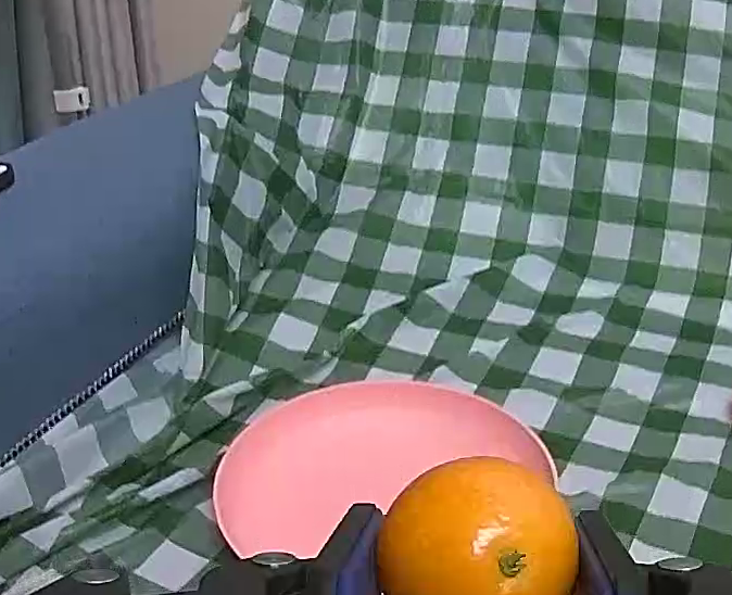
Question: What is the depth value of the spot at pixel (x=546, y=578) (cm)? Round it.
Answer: I'd say 12 cm.

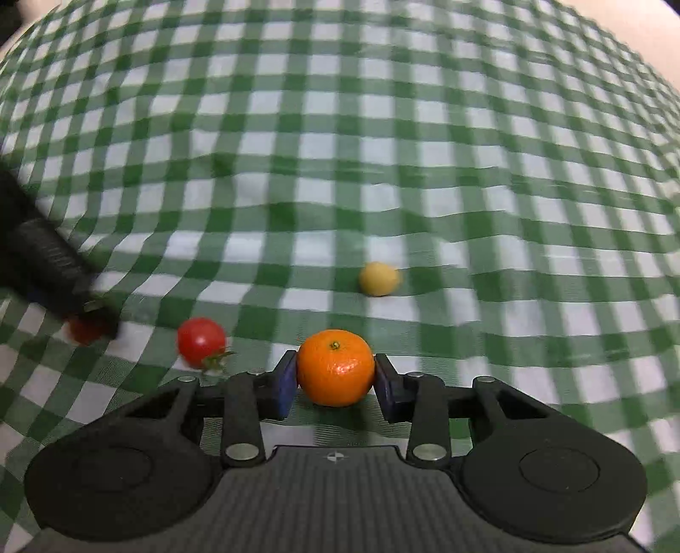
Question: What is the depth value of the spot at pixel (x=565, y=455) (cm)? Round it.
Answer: I'd say 5 cm.

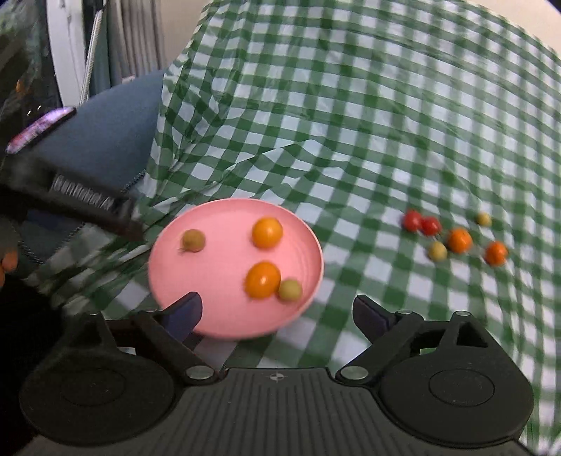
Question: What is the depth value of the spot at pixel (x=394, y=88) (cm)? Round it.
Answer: I'd say 44 cm.

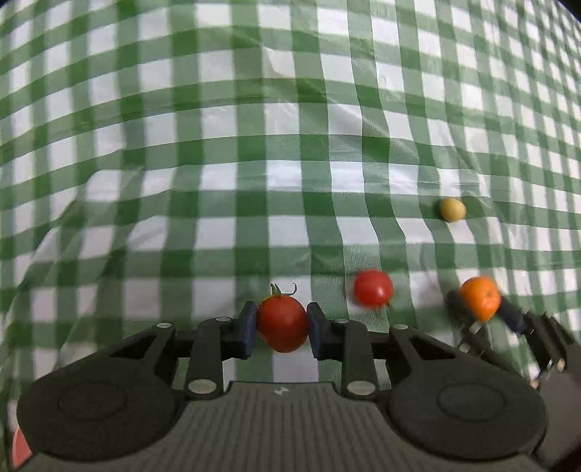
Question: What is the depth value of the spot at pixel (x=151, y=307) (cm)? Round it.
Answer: I'd say 19 cm.

